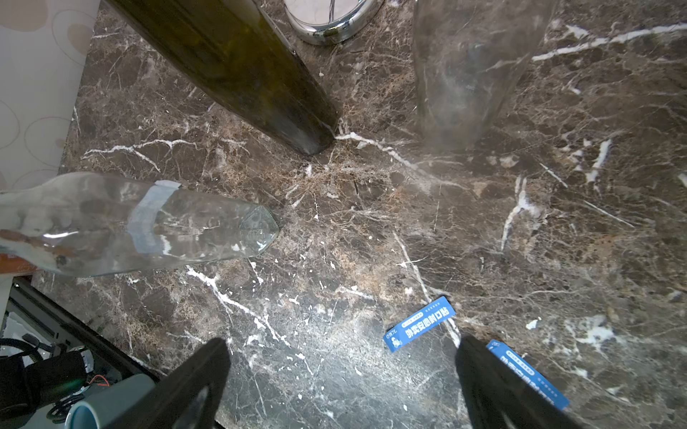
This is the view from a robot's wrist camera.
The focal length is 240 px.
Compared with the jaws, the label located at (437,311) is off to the right.
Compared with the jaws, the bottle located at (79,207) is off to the left.
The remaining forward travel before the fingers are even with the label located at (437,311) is 11.9 centimetres.
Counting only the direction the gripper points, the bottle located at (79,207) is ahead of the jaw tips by 6.8 centimetres.
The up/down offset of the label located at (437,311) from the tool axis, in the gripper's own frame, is 11.0 centimetres down.
